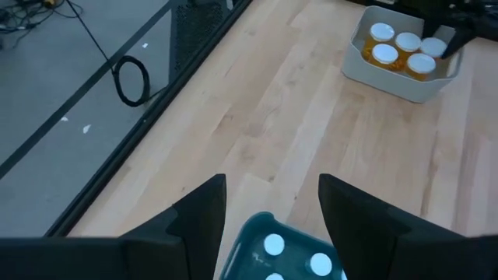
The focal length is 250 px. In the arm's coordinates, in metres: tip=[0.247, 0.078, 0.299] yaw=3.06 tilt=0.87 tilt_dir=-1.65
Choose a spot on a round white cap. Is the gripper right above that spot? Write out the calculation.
Round white cap: pixel (274, 244)
Where the gripper would land: (258, 255)
Offset right in the image ≈ 0.019 m
Offset up in the image ≈ 0.009 m
Image right, in the arm's axes = (cos(yaw), sin(yaw)) = (cos(3.06), sin(3.06)) = (-0.997, 0.082)
Image up, in the arm's axes = (-sin(yaw), cos(yaw)) = (-0.082, -0.997)
Move = offset right × image right + offset up × image up = 0.019 × (-0.997, 0.082) + 0.009 × (-0.082, -0.997) = (-0.020, -0.007) m
New position = tip + move = (0.247, 0.078) + (-0.020, -0.007) = (0.227, 0.071) m
Distance to move = √((-0.020)² + (-0.007)²) = 0.021 m
Lined up (within 0.02 m)? 0.021 ≥ 0.02, so no
